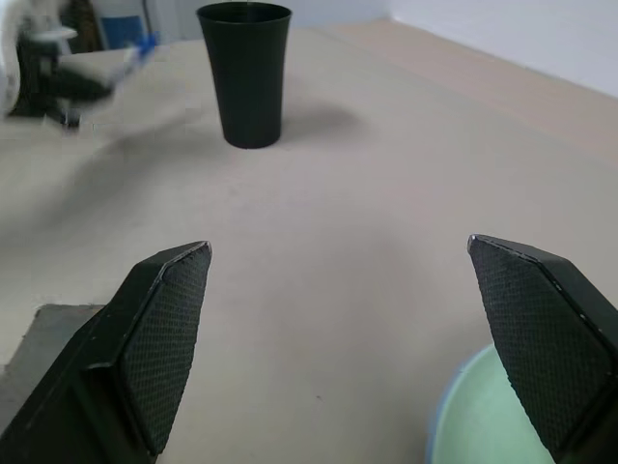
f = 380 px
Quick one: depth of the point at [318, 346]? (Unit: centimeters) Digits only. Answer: 21.0
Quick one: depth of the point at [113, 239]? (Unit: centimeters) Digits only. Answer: 27.7
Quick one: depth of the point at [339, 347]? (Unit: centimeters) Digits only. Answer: 21.0
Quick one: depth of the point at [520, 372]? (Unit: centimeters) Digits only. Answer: 7.7
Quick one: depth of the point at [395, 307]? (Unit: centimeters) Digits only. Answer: 23.0
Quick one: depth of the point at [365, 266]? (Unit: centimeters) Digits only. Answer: 25.8
